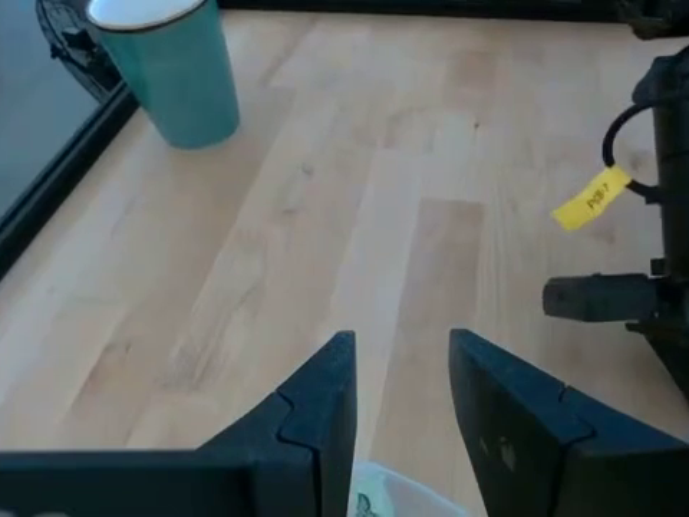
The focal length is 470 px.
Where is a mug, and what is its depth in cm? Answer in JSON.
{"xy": [161, 35], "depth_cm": 32.3}
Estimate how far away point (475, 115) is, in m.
0.410
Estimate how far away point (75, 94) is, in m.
2.032
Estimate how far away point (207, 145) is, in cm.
41.3
